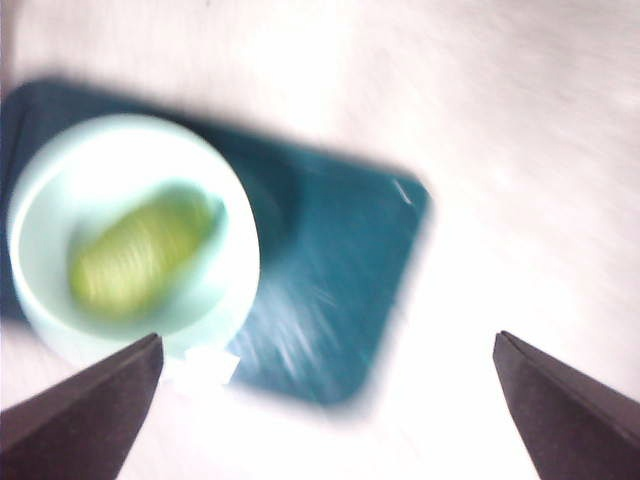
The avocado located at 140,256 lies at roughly 22.8 cm from the camera.
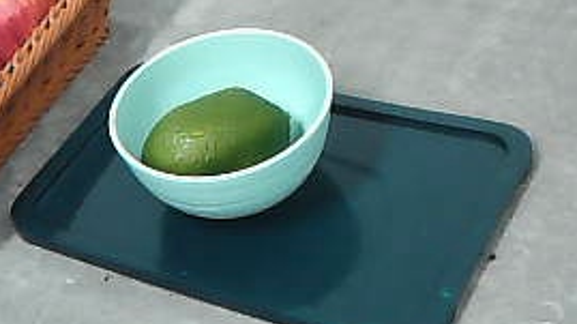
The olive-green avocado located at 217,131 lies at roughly 50.5 cm from the camera.
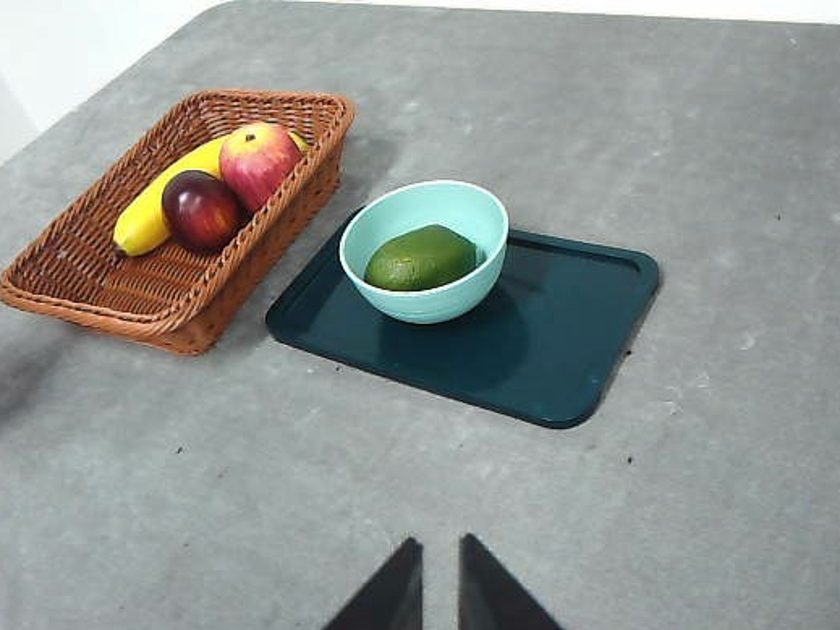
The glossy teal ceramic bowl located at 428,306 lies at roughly 49.0 cm from the camera.
